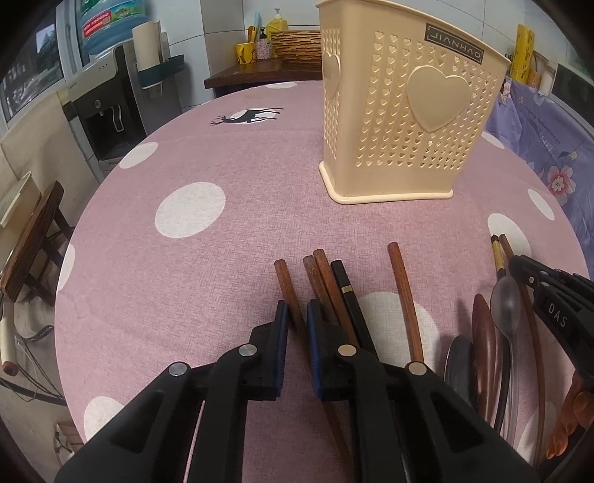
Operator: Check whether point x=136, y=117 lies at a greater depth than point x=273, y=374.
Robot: yes
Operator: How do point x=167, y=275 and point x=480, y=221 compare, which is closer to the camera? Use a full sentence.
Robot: Comparing point x=167, y=275 with point x=480, y=221, the nearer to the camera is point x=167, y=275.
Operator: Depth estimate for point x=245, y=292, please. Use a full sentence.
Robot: The z-distance from the camera to point x=245, y=292 is 13.8 centimetres.
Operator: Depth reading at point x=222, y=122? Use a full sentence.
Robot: Looking through the camera, point x=222, y=122 is about 29.4 centimetres away.
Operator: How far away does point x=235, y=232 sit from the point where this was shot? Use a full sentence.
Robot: Relative to the camera, point x=235, y=232 sits at a depth of 16.6 centimetres.
